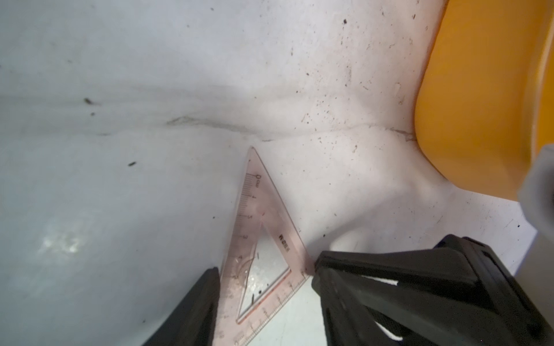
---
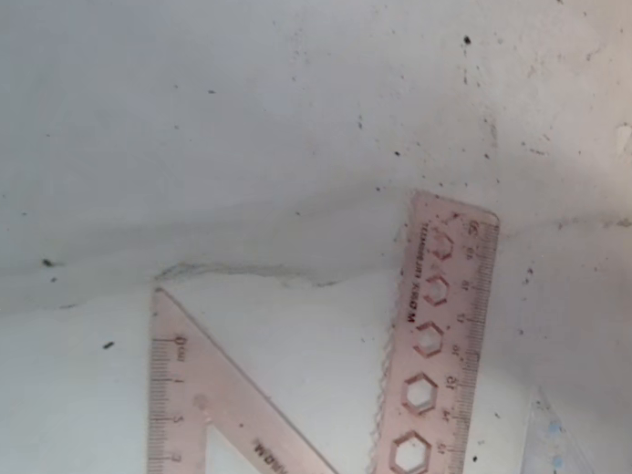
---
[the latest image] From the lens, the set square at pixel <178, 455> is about 17 centimeters away.
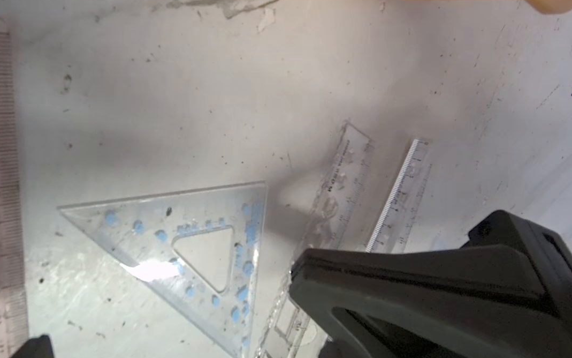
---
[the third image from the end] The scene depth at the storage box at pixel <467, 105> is 13 centimeters.
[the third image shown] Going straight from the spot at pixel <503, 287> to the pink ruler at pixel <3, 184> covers 17 centimeters.
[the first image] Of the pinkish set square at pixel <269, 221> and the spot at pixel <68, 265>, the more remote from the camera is the pinkish set square at pixel <269, 221>.
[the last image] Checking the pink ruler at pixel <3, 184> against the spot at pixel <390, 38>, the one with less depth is the pink ruler at pixel <3, 184>.
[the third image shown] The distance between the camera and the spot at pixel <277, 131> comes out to 16 centimeters.
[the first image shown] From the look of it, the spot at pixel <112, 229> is 8 centimeters from the camera.
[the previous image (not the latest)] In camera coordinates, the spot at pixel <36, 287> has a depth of 17 centimeters.
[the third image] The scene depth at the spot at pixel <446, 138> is 28 centimeters.
